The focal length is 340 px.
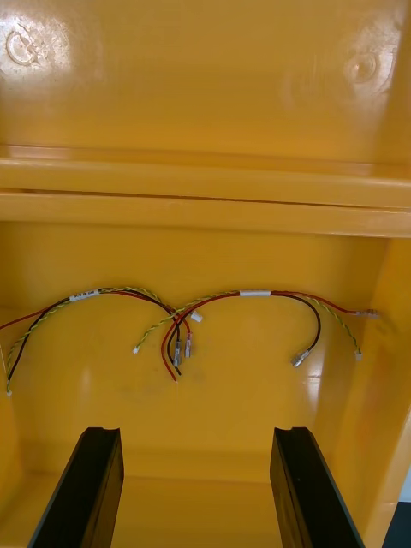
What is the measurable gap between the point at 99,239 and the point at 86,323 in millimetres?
72

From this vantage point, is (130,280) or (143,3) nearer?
(143,3)

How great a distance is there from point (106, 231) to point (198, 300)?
86mm

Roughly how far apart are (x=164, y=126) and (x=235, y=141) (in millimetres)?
47

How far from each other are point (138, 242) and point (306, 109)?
0.472ft

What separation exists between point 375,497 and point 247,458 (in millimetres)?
113

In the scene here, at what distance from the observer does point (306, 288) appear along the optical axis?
0.259 meters

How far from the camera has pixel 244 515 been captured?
310 millimetres

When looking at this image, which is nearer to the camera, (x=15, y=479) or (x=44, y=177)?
(x=44, y=177)

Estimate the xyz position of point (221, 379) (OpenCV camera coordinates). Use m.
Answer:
(0.020, 0.091, 0.290)

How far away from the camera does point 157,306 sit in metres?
0.265

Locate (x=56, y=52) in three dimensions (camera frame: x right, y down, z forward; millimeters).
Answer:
(-87, -136, 205)

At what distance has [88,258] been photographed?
25.2 centimetres

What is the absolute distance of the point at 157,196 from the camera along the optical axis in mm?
174

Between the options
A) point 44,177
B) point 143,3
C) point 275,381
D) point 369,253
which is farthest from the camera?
point 275,381

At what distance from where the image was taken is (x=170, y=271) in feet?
0.837

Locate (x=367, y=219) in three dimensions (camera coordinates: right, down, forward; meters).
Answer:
(0.088, -0.028, 0.174)

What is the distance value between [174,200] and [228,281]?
101 mm

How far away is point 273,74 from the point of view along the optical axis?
207 mm

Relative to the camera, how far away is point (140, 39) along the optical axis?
0.201 meters

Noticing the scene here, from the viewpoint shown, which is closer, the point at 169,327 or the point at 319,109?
the point at 319,109

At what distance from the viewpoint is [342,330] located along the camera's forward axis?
27.2 cm

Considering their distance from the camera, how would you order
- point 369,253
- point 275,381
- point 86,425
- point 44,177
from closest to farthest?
1. point 44,177
2. point 369,253
3. point 275,381
4. point 86,425
